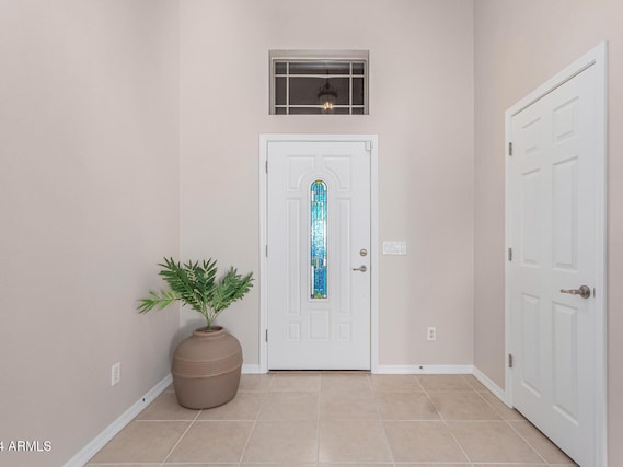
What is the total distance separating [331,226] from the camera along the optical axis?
9.58 feet

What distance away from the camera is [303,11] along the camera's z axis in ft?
9.52

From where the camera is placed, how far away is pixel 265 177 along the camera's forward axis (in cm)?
292

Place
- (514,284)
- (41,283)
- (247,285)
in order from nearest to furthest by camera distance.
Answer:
(41,283) < (514,284) < (247,285)

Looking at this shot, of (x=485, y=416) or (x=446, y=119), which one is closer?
(x=485, y=416)

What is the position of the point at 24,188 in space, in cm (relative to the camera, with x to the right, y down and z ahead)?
(-126, -20, 150)

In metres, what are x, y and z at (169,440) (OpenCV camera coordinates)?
(-0.84, 1.23, 1.99)

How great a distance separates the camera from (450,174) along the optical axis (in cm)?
287

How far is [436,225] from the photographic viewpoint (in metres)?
2.87

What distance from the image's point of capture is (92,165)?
1.92 metres

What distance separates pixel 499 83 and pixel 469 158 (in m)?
0.64

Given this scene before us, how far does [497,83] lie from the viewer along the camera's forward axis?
246cm

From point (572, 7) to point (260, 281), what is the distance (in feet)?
8.97

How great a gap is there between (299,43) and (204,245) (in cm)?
197

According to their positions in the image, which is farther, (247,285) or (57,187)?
(247,285)

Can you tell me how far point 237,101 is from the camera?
293 cm

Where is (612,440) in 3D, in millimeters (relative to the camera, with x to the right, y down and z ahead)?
(1360, 934, 1432)

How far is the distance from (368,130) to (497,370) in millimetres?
2201

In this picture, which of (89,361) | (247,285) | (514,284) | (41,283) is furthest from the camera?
(247,285)

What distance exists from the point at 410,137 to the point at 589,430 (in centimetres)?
230

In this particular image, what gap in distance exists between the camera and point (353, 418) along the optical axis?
217 cm

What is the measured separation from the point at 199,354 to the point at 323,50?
2.70 m

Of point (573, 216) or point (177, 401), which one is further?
point (177, 401)
